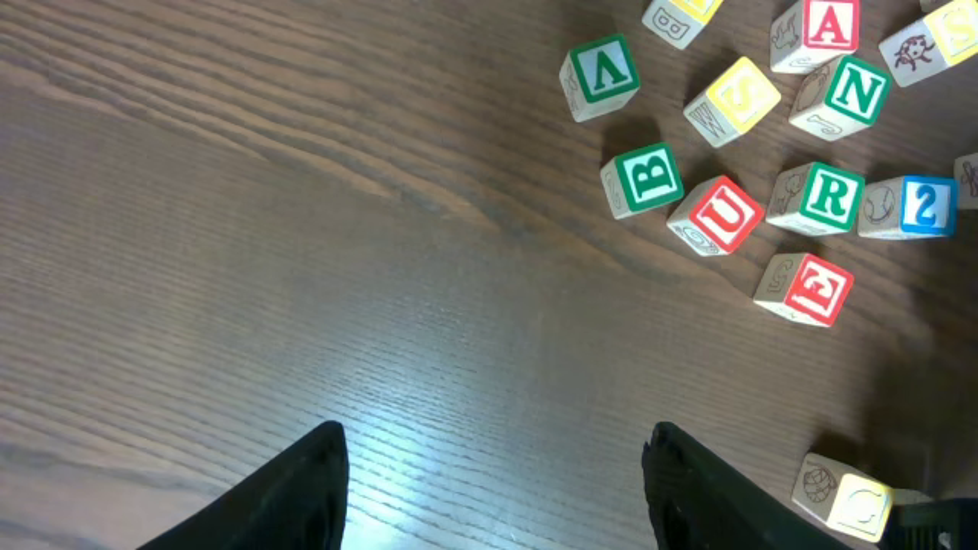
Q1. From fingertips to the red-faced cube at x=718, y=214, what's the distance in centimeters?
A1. 20.6 cm

